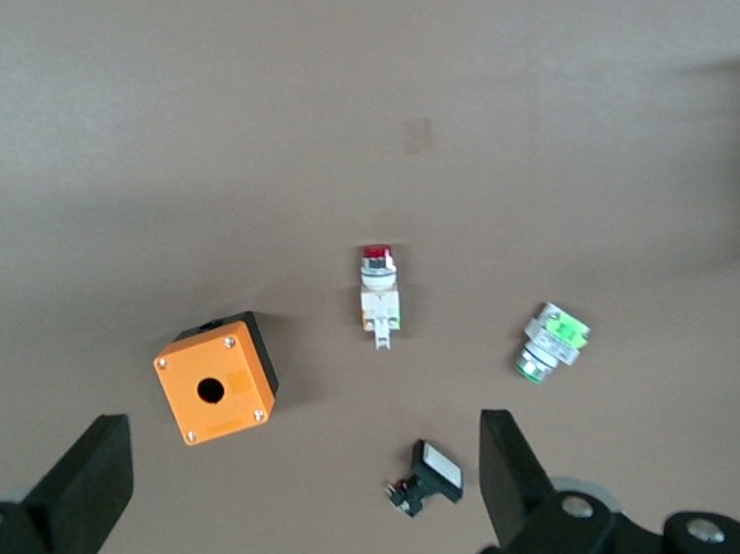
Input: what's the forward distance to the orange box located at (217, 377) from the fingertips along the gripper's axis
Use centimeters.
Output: Approx. 29.2 cm.
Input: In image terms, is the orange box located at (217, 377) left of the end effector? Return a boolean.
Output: True
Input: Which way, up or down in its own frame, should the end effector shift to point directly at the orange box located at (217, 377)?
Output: Down.
